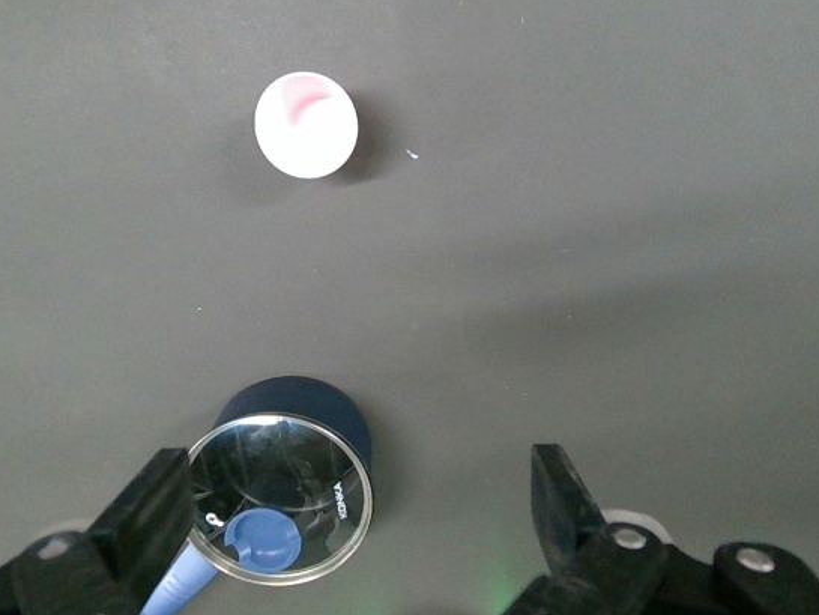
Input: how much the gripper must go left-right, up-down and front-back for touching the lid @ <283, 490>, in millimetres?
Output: left by 95 mm; down by 172 mm; forward by 340 mm
